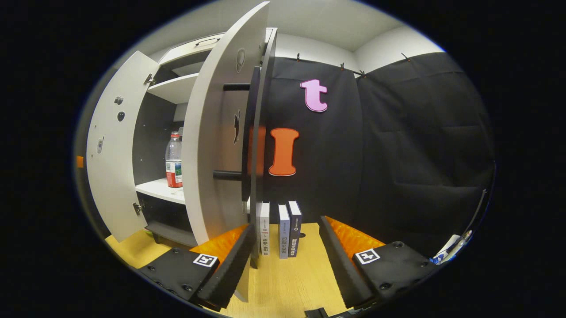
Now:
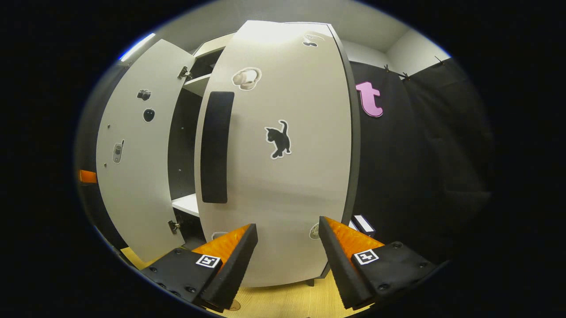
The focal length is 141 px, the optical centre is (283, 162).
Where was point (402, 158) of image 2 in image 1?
[344, 150]
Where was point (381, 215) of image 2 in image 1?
[326, 203]
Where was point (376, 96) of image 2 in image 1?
[322, 93]
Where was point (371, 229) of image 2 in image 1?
[299, 212]
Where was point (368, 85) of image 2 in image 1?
[316, 82]
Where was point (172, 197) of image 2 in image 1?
[135, 182]
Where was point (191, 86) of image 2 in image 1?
[154, 90]
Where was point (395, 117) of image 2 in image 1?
[340, 112]
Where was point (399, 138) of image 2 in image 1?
[343, 131]
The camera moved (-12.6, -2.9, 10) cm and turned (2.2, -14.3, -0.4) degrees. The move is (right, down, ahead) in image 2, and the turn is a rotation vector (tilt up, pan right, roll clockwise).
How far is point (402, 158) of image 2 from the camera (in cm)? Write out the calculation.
Match in image 1: (344, 150)
Lens distortion: too large to triangulate
Depth ≈ 65.4 cm
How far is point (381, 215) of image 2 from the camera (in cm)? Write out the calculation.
Match in image 1: (326, 203)
Lens distortion: too large to triangulate
Depth ≈ 68.5 cm
